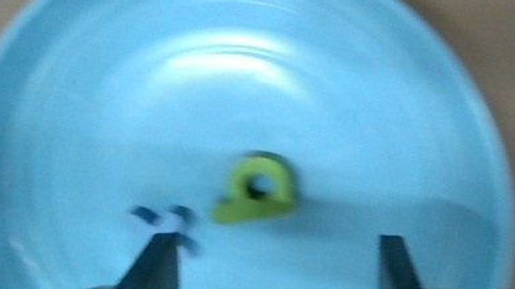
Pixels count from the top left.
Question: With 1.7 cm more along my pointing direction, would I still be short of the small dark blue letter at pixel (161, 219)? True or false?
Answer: True

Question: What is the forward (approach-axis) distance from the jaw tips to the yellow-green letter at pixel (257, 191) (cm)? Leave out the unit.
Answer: 3.1

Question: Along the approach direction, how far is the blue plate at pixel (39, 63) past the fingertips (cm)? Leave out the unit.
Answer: 2.6

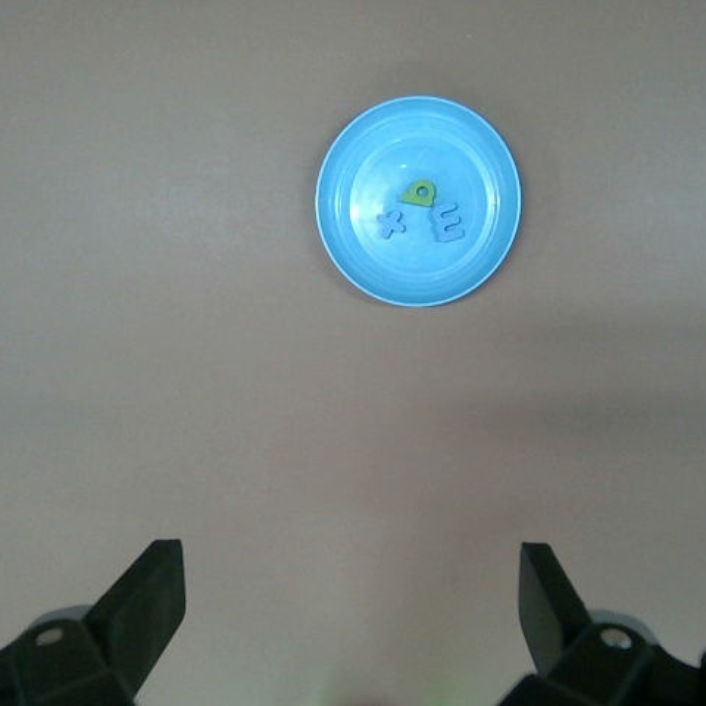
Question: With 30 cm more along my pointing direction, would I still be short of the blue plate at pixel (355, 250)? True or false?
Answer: True

